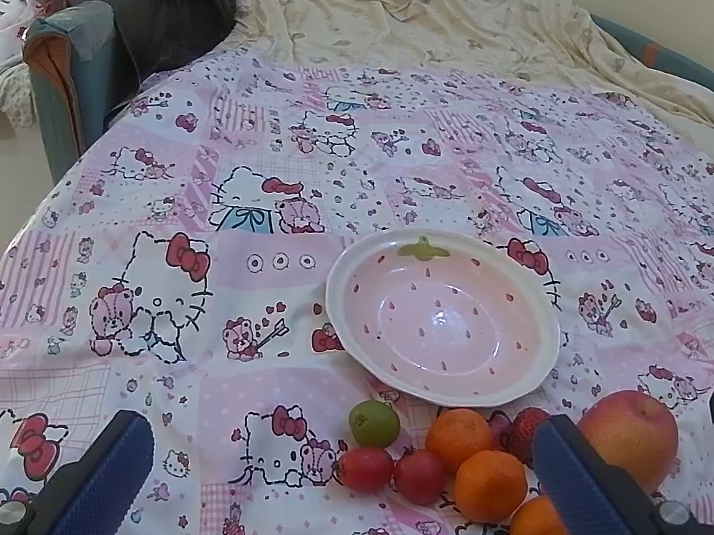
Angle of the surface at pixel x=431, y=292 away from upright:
88°
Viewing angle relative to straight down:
49°
